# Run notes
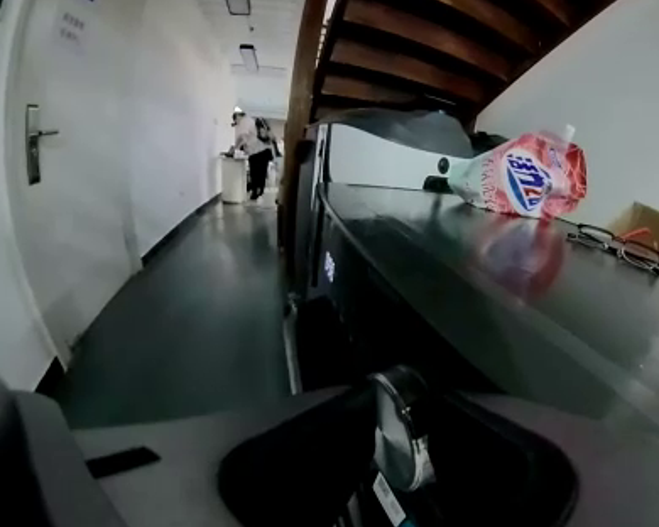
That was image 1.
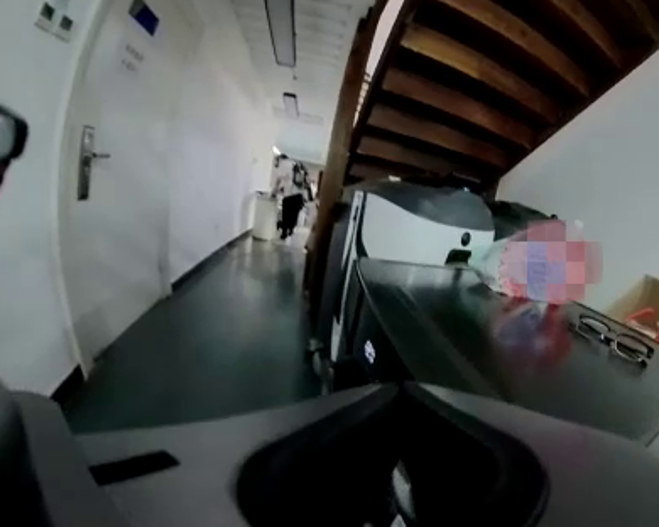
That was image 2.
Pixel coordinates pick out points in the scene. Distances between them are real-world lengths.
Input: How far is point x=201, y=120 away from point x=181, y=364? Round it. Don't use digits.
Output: seven feet
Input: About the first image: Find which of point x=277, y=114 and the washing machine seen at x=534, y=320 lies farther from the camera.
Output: point x=277, y=114
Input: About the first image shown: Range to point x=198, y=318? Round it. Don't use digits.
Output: five feet
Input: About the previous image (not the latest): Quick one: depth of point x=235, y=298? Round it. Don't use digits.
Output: six feet
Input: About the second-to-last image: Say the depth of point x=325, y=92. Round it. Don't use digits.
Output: five feet
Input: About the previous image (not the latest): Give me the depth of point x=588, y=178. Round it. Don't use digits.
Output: three feet
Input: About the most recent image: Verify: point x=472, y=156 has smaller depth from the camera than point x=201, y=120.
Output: yes
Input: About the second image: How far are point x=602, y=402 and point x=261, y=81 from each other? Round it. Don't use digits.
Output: fifteen feet
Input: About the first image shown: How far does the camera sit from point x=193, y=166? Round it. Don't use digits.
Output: ten feet
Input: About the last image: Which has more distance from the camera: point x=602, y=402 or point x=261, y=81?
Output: point x=261, y=81
